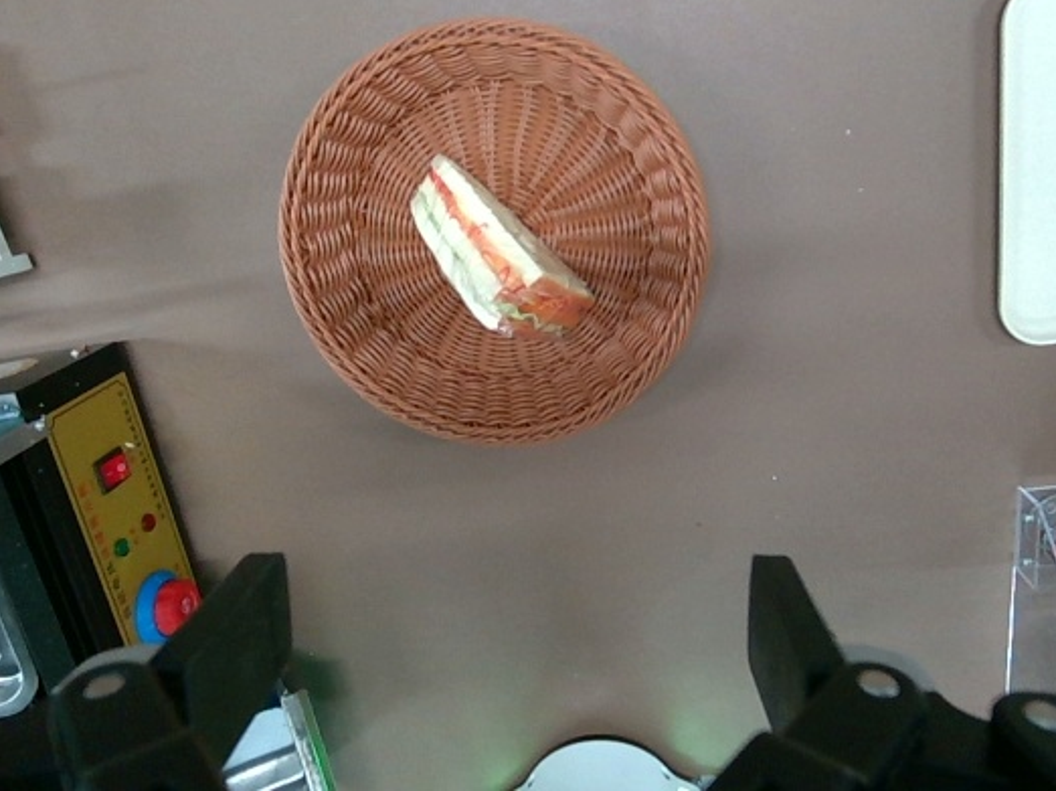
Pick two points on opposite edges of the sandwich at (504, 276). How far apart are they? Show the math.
Real size ≈ 14.4 cm
Edge pixels: (417, 190), (563, 333)
Size in the image = √((563 - 417)² + (333 - 190)²) = 204 px
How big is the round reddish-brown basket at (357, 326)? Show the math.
Real size ≈ 29.0 cm
Edge pixels: (280, 231), (709, 231)
Size in the image = 709 - 280 = 429 px
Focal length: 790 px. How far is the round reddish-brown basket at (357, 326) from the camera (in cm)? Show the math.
Distance from the camera = focal length × real size / size in the image = 790 × 29.0 / 429 = 53.4 cm
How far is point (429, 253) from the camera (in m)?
0.572
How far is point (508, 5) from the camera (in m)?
0.541
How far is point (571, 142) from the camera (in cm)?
55.4
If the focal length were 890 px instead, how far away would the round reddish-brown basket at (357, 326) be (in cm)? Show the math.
Distance from the camera = focal length × real size / size in the image = 890 × 29.0 / 429 = 60.2 cm
